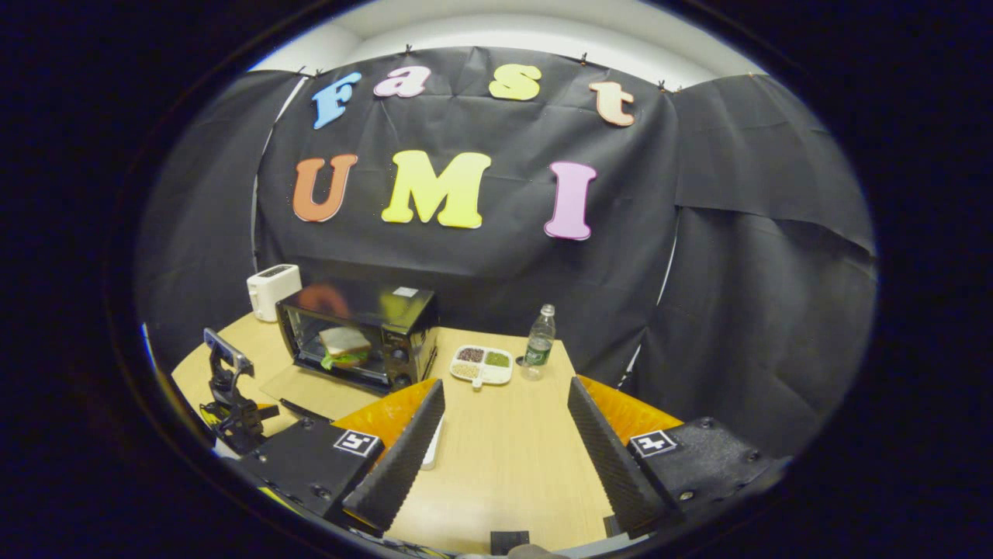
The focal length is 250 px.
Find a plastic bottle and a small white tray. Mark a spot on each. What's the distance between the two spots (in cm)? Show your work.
Plastic bottle: pixel (543, 331), depth ≈ 58.3 cm
Small white tray: pixel (491, 373), depth ≈ 61.6 cm
Offset in the image plane ≈ 18.7 cm
Depth offset = 61.6 − 58.3 = 3.3 cm
Distance = √(offset in the image plane² + depth offset²) = √(18.7² + 3.3²) = 19.0 cm
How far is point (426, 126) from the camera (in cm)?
71.1
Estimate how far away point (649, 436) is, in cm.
6.6
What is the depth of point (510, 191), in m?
0.789
